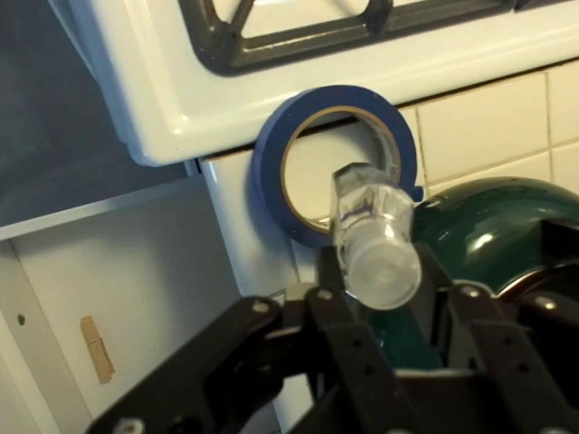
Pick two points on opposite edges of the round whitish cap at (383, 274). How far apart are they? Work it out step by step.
Actual span ≈ 2.5 cm
Endpoints: (383, 237), (383, 309)
Span in the image = 309 − 237 = 72 px
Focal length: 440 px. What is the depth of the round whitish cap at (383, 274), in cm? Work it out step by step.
Depth = focal length × actual span ÷ span in the image = 440 × 2.5 ÷ 72 = 15.3 cm
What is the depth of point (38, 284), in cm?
44.2
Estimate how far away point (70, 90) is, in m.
1.07
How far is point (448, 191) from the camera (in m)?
0.30
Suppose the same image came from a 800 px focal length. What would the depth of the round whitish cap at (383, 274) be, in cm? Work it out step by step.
Depth = focal length × actual span ÷ span in the image = 800 × 2.5 ÷ 72 = 27.8 cm
